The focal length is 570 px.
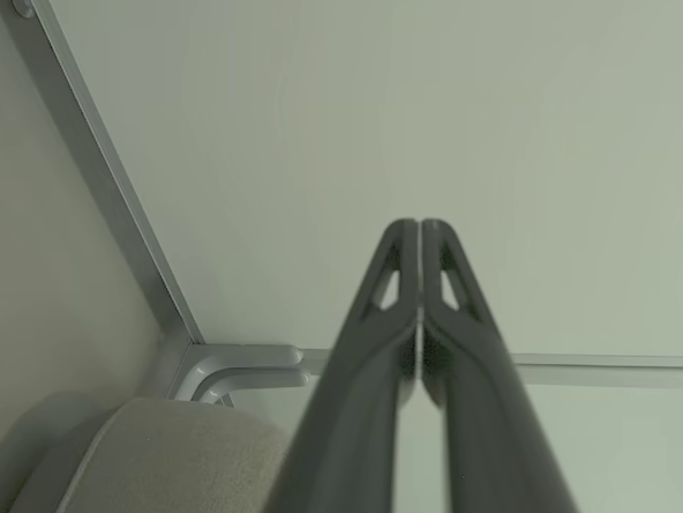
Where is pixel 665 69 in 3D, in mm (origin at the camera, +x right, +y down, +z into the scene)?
(324, -186, 516)

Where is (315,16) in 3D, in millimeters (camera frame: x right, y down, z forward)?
(-26, -244, 555)

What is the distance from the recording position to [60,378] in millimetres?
765

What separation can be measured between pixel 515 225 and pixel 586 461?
0.575m

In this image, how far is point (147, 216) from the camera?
0.794m

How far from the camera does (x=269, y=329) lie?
3.051ft

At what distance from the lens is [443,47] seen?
0.552m

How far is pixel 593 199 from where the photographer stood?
2.117ft

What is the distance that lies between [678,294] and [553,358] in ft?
0.724

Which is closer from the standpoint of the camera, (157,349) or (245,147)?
(245,147)

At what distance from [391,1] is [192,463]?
0.512 meters

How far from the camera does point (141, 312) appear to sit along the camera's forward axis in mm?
942

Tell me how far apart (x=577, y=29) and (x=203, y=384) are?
31.38 inches

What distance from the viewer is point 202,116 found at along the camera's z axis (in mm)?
663

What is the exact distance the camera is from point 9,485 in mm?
687

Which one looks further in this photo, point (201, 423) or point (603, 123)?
point (201, 423)

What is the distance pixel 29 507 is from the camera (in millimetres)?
621

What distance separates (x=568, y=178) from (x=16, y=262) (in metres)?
0.647

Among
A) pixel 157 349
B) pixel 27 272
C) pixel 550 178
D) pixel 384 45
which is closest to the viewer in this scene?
pixel 384 45

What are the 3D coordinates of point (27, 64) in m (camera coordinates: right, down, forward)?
(-0.370, -0.229, 0.679)

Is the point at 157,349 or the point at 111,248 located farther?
the point at 157,349

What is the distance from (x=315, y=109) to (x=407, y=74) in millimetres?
114

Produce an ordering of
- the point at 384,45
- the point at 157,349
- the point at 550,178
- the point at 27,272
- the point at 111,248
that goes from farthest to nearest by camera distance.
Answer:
the point at 157,349 → the point at 111,248 → the point at 27,272 → the point at 550,178 → the point at 384,45
